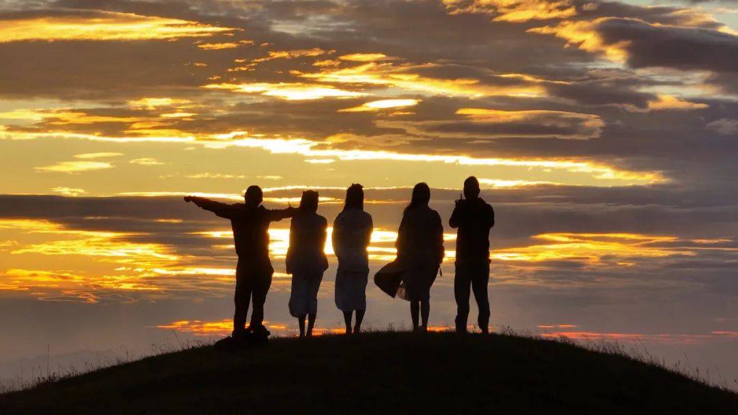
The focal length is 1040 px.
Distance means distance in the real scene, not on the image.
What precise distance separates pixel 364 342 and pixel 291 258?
3.46 metres

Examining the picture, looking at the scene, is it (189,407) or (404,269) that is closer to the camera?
(189,407)

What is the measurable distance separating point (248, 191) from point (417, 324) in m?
5.88

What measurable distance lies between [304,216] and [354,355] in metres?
4.66

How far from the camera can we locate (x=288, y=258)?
26906mm

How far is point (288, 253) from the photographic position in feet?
88.4

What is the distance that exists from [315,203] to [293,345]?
383cm

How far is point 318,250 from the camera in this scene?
87.8 ft

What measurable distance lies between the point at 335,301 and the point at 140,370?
5.22 meters

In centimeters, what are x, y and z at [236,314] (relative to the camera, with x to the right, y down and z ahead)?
(-315, 254, 2455)

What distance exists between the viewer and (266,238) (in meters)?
24.0

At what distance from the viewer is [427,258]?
25.8 metres

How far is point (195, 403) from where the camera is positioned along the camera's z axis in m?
20.8

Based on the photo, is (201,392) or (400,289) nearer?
(201,392)

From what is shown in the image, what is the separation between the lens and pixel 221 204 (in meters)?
24.0

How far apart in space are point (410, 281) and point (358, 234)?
5.95 feet

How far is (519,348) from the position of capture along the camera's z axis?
24344mm

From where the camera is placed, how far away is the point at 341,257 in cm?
2681

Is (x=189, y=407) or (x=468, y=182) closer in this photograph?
(x=189, y=407)

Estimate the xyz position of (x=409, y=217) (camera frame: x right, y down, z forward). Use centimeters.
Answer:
(101, 26, 2581)

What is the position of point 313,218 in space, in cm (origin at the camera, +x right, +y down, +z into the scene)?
(-142, 28, 2670)
